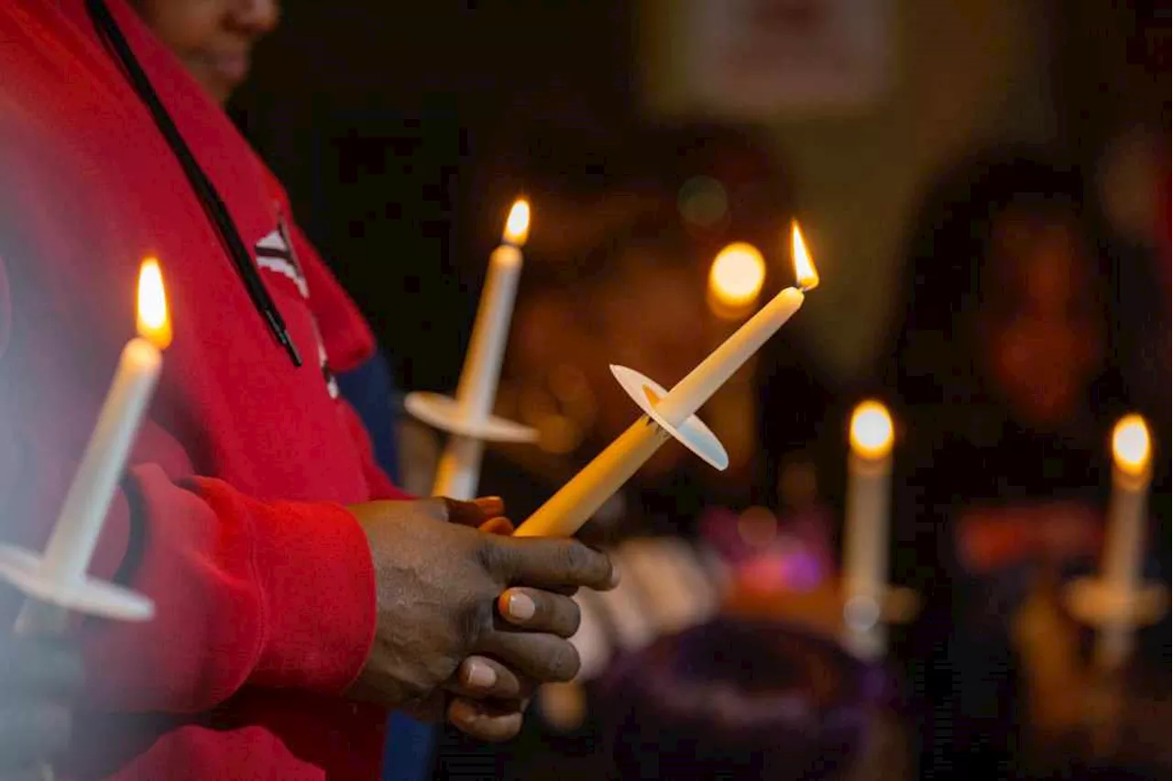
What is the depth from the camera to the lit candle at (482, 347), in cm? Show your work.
Edges: (528, 200), (454, 495)
Physical span across the view: about 14.2 cm
Span in pixels = sqrt((528 - 454)^2 + (495 - 200)^2) = 304 px
Focal length: about 5000 px
Depth = focal length * physical span / span in pixels = 5000 * 14.2 / 304 = 233.6 cm
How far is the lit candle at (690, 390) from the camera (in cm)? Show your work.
Edges: (794, 221), (515, 535)
Physical span across the view: about 18.6 cm
Span in pixels = sqrt((794 - 515)^2 + (535 - 221)^2) = 420 px
Depth = focal length * physical span / span in pixels = 5000 * 18.6 / 420 = 221.4 cm
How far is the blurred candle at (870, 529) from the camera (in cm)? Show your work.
Edges: (872, 399), (862, 658)
Physical span across the view: about 15.0 cm
Span in pixels = sqrt((872 - 862)^2 + (658 - 399)^2) = 259 px
Depth = focal length * physical span / span in pixels = 5000 * 15.0 / 259 = 289.6 cm
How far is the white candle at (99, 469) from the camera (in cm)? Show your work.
Edges: (153, 257), (127, 622)
Physical span across the view: about 15.0 cm
Span in pixels = sqrt((153 - 127)^2 + (622 - 257)^2) = 366 px
Depth = focal length * physical span / span in pixels = 5000 * 15.0 / 366 = 204.9 cm
